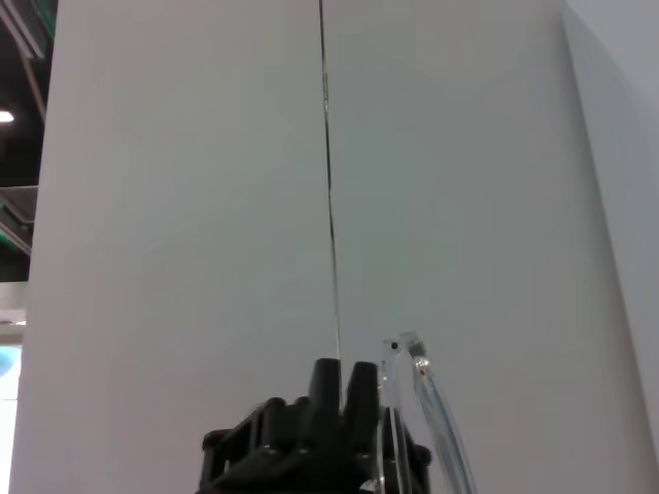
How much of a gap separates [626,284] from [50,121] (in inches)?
32.00

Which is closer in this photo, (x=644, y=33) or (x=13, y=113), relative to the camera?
(x=644, y=33)

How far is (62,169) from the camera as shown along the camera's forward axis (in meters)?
0.865

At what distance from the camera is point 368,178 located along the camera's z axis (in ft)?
2.842

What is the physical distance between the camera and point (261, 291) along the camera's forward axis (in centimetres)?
81.6

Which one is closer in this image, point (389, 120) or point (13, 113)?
point (389, 120)

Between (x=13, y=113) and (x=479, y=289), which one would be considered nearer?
(x=479, y=289)

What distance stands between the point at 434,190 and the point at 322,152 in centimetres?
16.4

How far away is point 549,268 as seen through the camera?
32.78 inches

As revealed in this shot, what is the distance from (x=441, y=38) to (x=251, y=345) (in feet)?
1.739

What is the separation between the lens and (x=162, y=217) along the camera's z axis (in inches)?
33.26

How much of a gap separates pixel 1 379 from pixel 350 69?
350.0cm

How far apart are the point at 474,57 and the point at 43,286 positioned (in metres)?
0.680

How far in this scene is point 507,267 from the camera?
32.77 inches

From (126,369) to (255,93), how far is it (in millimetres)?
422

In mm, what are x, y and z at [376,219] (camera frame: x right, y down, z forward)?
(54, -39, 848)

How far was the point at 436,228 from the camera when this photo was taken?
846 millimetres

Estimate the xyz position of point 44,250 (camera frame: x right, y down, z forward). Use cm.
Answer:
(-38.4, 0.3, 82.9)

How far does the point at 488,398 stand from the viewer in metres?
0.783

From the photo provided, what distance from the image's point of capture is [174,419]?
0.767 metres

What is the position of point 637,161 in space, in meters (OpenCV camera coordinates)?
(0.371, -0.108, 0.774)
